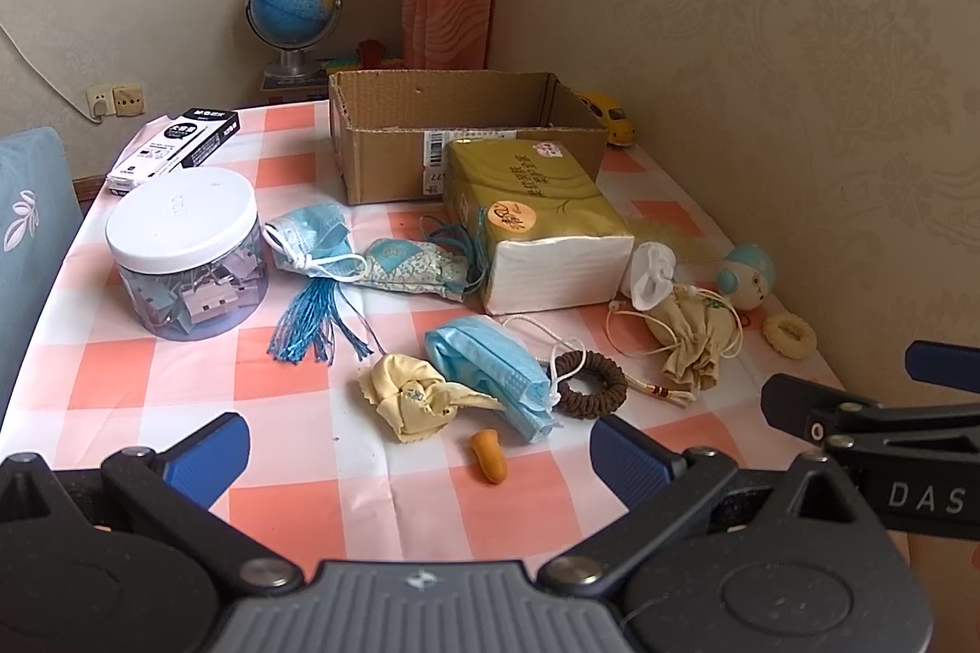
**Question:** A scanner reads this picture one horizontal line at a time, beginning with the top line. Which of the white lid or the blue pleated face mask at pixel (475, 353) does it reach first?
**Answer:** the white lid

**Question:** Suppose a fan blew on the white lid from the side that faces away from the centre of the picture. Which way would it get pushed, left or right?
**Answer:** right

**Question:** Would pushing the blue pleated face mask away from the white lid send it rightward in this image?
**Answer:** yes

